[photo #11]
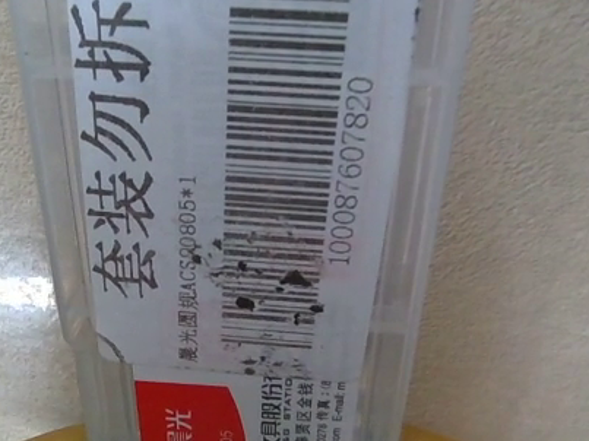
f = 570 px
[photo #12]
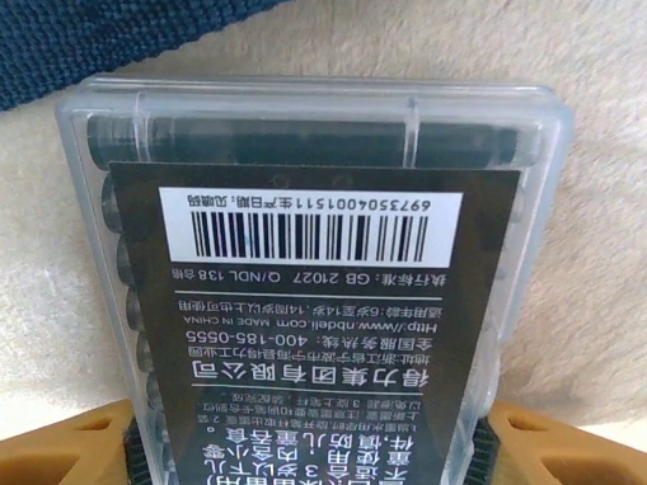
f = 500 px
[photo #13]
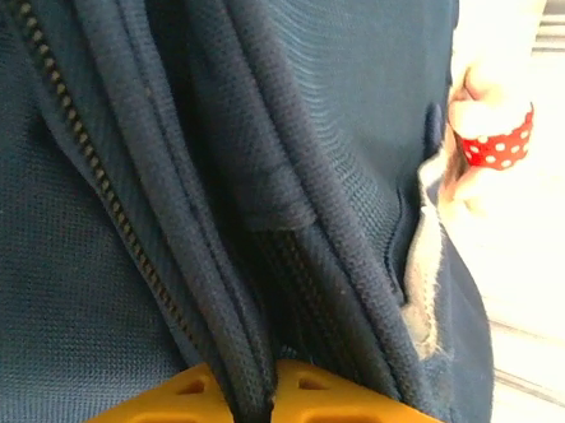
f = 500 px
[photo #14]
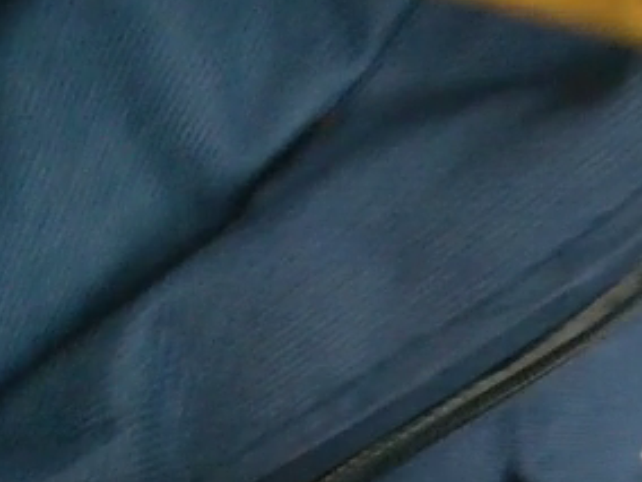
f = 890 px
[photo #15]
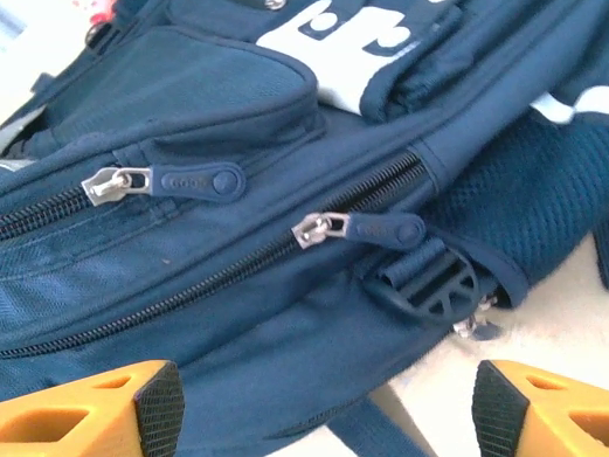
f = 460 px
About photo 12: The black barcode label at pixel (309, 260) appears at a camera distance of 60mm.
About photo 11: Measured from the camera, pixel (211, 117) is 56mm away.
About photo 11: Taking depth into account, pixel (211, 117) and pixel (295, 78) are 9mm apart.
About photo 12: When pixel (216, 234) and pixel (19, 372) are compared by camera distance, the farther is pixel (19, 372).
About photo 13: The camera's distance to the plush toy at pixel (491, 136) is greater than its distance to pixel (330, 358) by 427mm.
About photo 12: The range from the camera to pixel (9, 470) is 69mm.
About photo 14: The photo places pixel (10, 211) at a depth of 85mm.
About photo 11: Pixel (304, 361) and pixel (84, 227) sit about 30mm from each other.
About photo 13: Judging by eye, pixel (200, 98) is 67mm from the camera.
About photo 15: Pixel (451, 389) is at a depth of 223mm.
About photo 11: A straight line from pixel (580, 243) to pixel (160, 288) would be 56mm long.
